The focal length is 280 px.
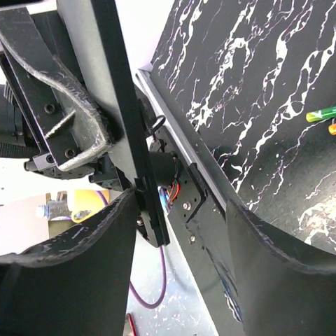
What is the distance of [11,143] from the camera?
0.259 metres

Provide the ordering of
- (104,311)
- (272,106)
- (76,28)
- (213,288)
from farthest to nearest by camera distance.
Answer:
(213,288) > (272,106) > (76,28) > (104,311)

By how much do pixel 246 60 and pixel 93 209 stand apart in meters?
0.588

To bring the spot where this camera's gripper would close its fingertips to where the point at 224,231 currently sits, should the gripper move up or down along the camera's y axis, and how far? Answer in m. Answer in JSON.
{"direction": "down", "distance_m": 0.072}

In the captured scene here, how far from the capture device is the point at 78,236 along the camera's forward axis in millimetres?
95

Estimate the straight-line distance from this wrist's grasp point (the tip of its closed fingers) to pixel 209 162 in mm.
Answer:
292

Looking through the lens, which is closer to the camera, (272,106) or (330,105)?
(330,105)

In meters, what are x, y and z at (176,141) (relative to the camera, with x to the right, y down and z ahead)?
(0.016, -0.050, 0.512)

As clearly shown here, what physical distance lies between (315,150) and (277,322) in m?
0.254

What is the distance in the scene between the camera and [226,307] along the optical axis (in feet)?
1.238

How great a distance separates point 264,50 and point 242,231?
0.315 metres

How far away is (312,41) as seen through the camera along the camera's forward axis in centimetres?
29.0

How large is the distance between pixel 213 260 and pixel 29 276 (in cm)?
38.8

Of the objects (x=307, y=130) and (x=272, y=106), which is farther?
(x=272, y=106)

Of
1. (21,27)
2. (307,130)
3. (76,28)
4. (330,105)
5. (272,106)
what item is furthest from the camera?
(272,106)

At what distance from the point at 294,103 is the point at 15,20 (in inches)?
10.78

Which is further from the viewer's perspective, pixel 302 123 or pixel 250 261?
pixel 302 123

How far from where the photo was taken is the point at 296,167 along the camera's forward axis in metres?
0.300

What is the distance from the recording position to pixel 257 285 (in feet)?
0.275

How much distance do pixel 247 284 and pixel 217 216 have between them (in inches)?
12.40

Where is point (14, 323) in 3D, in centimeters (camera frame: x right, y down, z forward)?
(-2.6, 2.7, 4.8)

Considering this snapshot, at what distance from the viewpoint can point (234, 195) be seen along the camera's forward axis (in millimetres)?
384

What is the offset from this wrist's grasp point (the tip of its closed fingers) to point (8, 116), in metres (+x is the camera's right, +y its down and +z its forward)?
(-0.144, -0.066, 0.094)

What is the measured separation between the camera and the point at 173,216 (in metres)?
0.505

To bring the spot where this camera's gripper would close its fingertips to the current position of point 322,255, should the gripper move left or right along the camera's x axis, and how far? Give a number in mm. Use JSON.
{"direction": "right", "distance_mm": 35}

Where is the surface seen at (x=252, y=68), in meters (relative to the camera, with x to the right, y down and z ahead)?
(0.115, -0.133, 0.363)

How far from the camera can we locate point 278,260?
0.066 m
